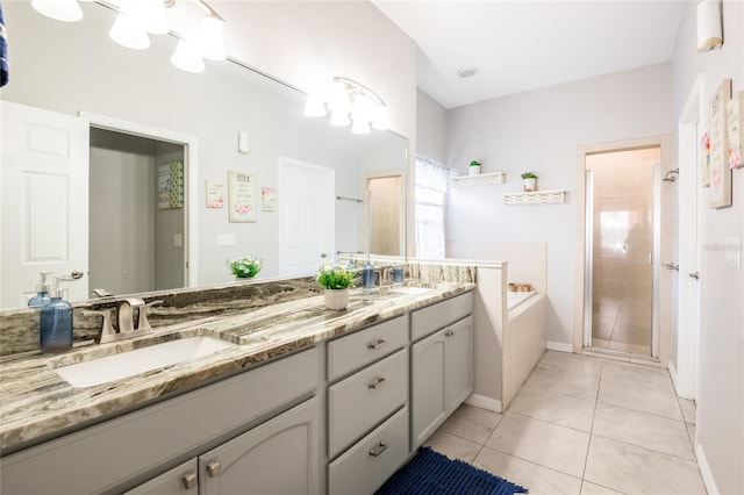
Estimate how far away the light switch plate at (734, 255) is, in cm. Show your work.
Edges: (736, 237), (736, 267)
Physical size ~ 11.5 cm
Size in pixels = 267 - 237 = 30 px
Focal length ~ 360 px
Distance from the camera = focal length * physical size / size in pixels = 360 * 11.5 / 30 = 138.0 cm
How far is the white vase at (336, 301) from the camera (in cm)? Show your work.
Edges: (323, 299), (348, 299)
Physical size ~ 11.3 cm
Size in pixels = 348 - 323 = 25 px
Distance from the camera = focal length * physical size / size in pixels = 360 * 11.3 / 25 = 162.7 cm
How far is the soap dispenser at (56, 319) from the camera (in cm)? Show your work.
Edges: (56, 285), (56, 352)
Physical size ~ 19.4 cm
Size in pixels = 352 - 285 = 67 px
Distance from the camera = focal length * physical size / size in pixels = 360 * 19.4 / 67 = 104.2 cm
